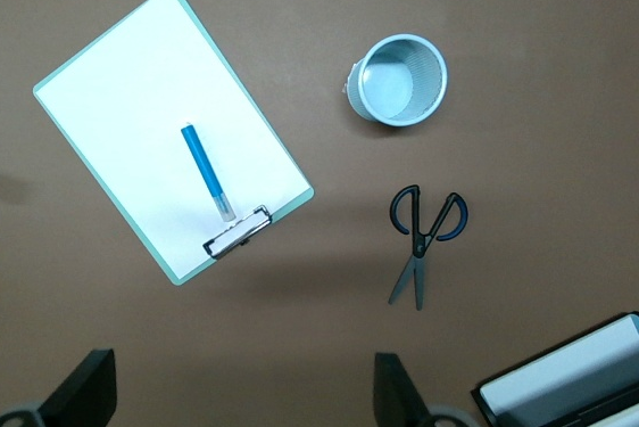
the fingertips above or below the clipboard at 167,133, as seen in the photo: below
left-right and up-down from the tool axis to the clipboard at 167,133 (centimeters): 12.4 to the left, then 10.1 up
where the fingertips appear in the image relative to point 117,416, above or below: above
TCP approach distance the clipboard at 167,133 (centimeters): 40.4
